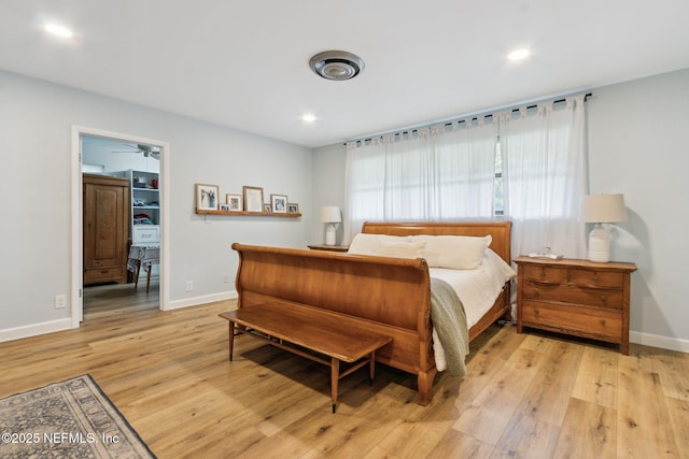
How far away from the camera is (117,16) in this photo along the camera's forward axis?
6.98 feet

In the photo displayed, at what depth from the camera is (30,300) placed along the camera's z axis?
3061 millimetres

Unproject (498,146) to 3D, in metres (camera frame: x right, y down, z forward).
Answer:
(1.80, -0.97, 3.75)

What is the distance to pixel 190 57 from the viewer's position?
2.64 meters

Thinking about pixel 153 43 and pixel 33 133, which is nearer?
pixel 153 43

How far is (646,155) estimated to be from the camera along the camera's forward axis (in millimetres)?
2941

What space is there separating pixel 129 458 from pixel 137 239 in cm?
538

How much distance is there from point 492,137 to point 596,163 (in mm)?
1061

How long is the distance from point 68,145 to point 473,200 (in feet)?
14.5

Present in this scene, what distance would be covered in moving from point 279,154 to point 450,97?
2.86 m

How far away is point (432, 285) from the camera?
2.15m

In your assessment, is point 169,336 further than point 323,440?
Yes

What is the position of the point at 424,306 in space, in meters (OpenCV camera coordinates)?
(0.47, 0.46, 1.89)

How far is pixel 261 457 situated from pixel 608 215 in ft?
10.6

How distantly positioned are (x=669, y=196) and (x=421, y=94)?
7.89ft

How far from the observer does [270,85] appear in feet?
10.4

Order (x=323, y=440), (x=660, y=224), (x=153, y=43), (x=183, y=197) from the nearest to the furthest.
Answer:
1. (x=323, y=440)
2. (x=153, y=43)
3. (x=660, y=224)
4. (x=183, y=197)

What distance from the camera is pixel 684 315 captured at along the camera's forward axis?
2.79 m

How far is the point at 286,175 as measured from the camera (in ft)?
17.6

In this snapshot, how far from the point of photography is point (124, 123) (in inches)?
142

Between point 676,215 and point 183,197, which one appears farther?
point 183,197

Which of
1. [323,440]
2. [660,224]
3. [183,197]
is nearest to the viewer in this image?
[323,440]

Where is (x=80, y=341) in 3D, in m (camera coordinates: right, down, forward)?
(-2.43, 1.03, 2.95)
